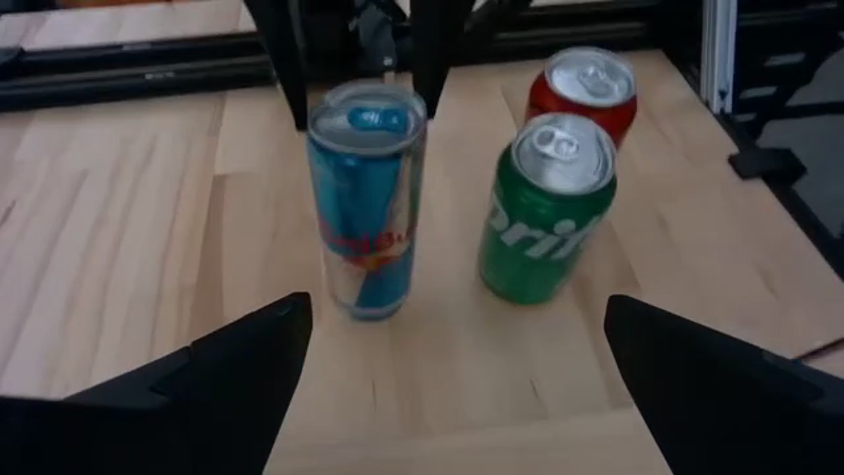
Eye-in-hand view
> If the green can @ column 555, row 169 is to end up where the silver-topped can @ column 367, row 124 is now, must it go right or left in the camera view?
Left.
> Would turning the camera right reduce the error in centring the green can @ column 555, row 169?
Yes.
